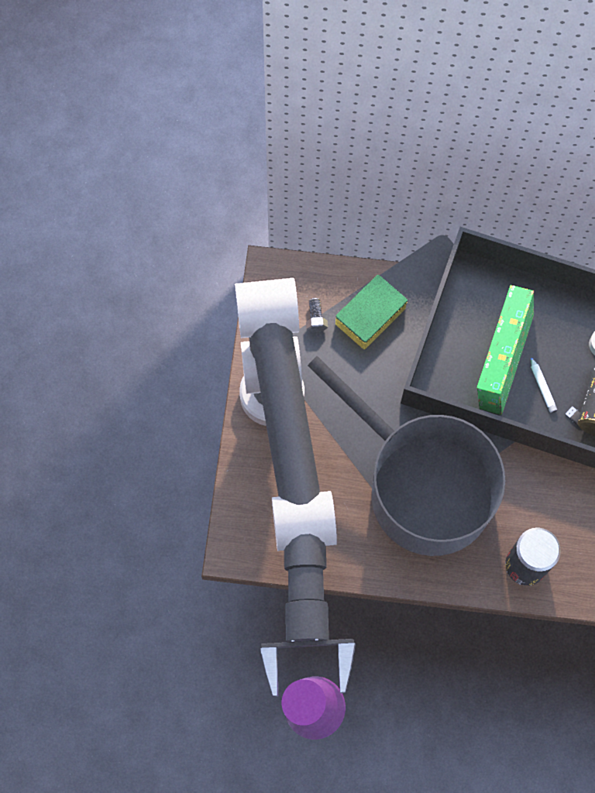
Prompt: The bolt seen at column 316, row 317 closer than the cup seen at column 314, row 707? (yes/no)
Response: no

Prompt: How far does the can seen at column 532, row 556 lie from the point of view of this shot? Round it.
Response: 7 ft

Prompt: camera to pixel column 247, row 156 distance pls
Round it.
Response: 11 ft

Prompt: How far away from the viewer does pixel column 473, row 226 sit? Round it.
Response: 10 ft

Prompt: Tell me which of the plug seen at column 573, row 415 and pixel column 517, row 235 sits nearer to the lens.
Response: the plug seen at column 573, row 415

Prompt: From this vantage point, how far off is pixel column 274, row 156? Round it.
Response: 9 ft

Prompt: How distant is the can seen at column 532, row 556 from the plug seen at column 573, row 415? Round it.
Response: 1 ft

